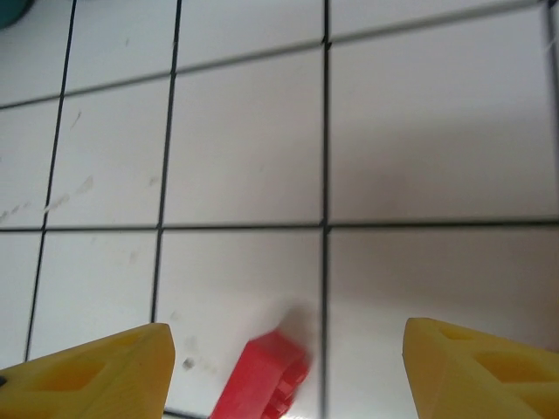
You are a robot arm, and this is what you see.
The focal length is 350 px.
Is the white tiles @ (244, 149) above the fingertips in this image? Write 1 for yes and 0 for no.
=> 1
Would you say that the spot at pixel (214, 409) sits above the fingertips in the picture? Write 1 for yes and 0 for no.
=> 0
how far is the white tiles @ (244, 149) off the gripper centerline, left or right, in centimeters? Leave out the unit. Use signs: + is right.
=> -2.2
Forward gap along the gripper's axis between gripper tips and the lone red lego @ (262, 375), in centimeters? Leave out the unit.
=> 2.7
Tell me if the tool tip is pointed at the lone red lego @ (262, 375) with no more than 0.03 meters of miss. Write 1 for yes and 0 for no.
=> 0
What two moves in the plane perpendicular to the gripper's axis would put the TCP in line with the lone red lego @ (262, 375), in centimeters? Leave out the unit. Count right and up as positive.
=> (-0.9, -4.9)
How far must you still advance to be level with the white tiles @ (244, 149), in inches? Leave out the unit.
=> 4.8
